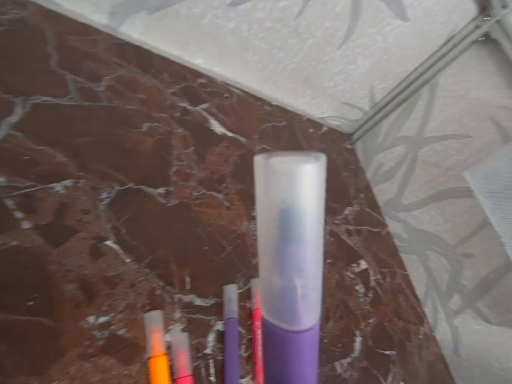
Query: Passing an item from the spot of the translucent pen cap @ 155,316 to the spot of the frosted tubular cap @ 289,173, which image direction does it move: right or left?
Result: right
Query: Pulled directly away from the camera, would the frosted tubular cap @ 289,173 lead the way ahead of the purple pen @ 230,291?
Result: no
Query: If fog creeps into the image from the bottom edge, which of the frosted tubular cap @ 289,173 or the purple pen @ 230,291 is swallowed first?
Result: the purple pen
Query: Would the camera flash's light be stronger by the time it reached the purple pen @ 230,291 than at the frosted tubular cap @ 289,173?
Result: no
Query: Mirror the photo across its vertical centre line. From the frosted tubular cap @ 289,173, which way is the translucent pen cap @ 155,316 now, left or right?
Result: right
